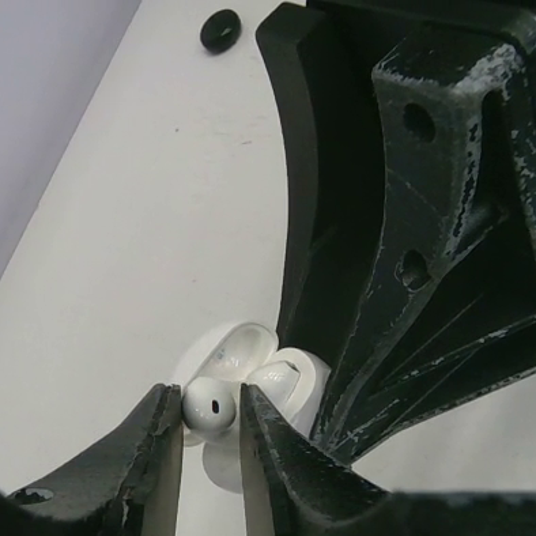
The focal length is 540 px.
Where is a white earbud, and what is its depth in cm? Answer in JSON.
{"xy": [207, 400], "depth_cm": 14.3}
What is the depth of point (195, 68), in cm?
61.0
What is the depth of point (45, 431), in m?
0.539
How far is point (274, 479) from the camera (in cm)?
8.3
